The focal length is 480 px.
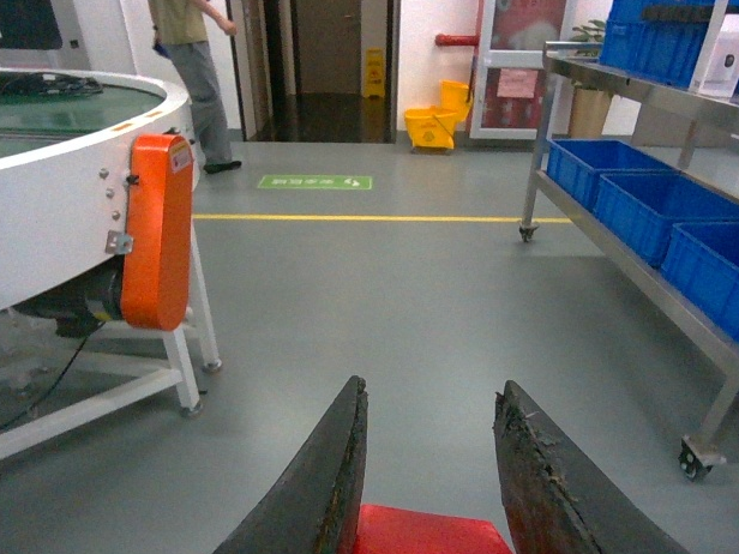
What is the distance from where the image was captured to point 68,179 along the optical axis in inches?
36.55

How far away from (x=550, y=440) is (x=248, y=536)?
4.8 centimetres

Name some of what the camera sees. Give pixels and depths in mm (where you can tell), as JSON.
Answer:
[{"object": "red block", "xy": [428, 539], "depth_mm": 87}, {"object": "person", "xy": [193, 65]}, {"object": "shelf", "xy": [636, 263], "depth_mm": 1517}]

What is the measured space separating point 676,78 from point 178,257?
1588 mm

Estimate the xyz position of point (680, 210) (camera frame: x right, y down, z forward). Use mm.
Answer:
(1181, -253, 1804)

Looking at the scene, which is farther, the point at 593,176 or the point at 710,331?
the point at 593,176

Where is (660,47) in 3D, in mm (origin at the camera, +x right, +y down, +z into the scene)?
(975, -772, 1611)

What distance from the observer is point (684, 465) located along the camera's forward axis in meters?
1.276

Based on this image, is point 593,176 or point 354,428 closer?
point 354,428

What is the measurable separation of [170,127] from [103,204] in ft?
1.102

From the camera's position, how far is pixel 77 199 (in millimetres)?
950

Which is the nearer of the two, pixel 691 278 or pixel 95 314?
pixel 95 314

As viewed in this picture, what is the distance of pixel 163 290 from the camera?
1091 millimetres

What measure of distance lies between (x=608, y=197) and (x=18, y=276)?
1761mm

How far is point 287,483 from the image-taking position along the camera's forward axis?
70mm

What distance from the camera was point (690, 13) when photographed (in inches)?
56.21

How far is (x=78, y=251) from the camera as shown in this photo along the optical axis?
3.193 ft

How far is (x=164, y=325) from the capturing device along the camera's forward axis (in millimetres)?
1111
